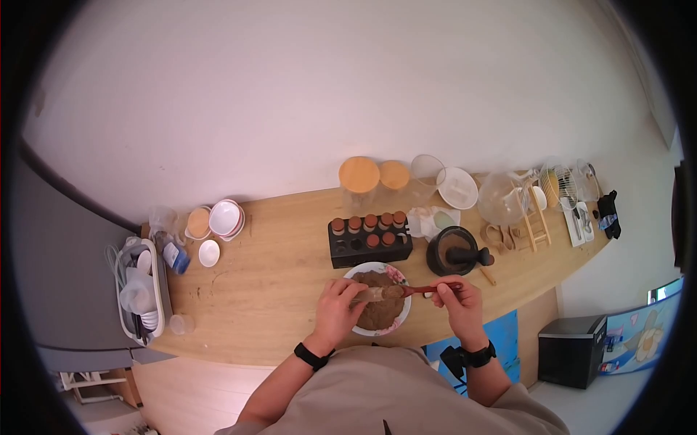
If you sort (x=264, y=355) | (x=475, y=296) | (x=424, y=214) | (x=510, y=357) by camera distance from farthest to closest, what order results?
(x=510, y=357) > (x=424, y=214) > (x=264, y=355) > (x=475, y=296)

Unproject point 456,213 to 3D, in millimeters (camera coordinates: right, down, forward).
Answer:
(348, -10, 669)

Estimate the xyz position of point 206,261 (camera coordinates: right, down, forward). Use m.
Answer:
(-0.456, 0.141, 0.593)

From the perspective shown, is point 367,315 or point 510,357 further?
point 510,357

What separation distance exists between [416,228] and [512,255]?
38.2 cm

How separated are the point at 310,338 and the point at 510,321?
144.2 cm

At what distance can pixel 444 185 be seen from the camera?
27.11 inches

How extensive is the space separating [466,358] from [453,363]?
27 millimetres

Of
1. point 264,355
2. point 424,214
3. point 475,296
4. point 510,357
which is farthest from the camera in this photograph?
point 510,357

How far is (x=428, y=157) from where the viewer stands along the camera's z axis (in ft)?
1.879

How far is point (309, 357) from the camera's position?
1.106ft

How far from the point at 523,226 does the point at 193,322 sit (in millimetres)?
1153

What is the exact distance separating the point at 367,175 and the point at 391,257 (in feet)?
0.737

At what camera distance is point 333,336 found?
0.362m

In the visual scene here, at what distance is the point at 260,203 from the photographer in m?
0.681

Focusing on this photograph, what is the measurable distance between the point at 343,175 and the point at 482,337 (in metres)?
0.458

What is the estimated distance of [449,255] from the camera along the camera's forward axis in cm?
56.0

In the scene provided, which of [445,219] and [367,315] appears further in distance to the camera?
[445,219]

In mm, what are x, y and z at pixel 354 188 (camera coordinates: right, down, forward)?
(11, -67, 522)

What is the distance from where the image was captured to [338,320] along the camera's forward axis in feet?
1.205

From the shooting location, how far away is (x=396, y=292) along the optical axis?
1.310 feet

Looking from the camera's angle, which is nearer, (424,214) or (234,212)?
(234,212)

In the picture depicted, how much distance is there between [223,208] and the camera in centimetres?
59.4
